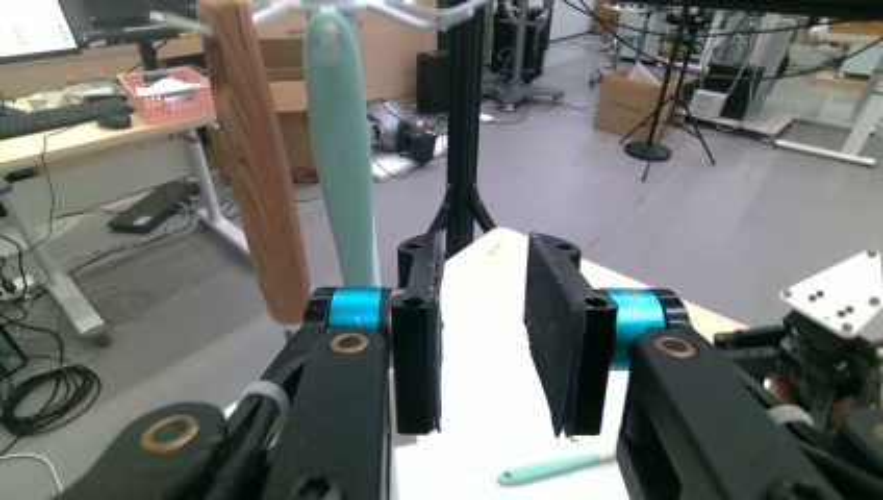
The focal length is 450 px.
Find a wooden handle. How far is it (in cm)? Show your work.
Position in the image: (234, 59)
Edges: (228, 166), (283, 153)
Size in pixels = sqrt((283 - 228)^2 + (166 - 153)^2) = 57 px
Physical size: about 1.7 cm
Distance from the camera = focal length * physical size / size in pixels = 450 * 1.7 / 57 = 13.4 cm
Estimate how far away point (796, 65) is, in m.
3.89
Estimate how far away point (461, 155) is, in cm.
149.7
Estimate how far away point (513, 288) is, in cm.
68.6
